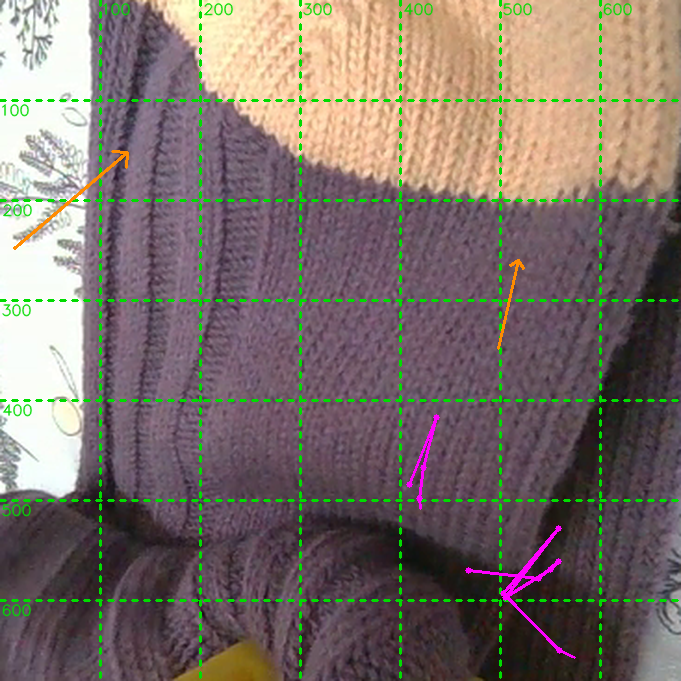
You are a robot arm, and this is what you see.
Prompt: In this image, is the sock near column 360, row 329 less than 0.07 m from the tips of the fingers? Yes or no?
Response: yes

